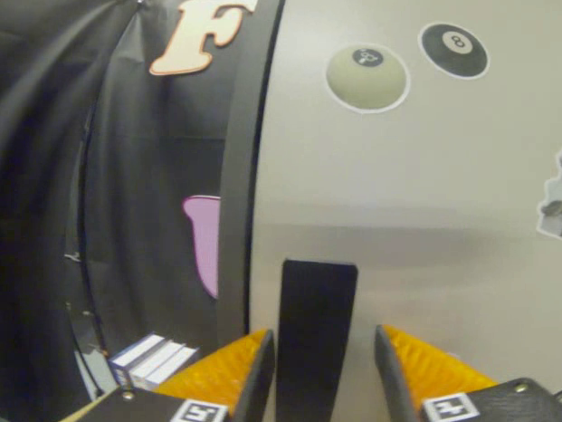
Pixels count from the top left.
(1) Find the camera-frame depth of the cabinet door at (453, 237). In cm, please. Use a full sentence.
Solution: Measured from the camera, the cabinet door at (453, 237) is 13.3 cm away.
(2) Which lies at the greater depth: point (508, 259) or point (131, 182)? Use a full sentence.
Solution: Of point (508, 259) and point (131, 182), the more remote from the camera is point (131, 182).
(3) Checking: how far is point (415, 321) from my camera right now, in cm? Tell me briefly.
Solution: From the lens, point (415, 321) is about 13.7 cm away.
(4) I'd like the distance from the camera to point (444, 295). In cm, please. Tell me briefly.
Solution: The depth of point (444, 295) is 13.4 cm.
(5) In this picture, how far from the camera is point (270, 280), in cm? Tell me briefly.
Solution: Point (270, 280) lies at roughly 15.0 cm from the camera.
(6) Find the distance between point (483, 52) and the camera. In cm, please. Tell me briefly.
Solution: Along the camera's viewing axis, point (483, 52) is 12.5 cm out.
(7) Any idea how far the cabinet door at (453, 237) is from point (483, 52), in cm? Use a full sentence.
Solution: The distance separating the cabinet door at (453, 237) and point (483, 52) is roughly 13.4 cm.
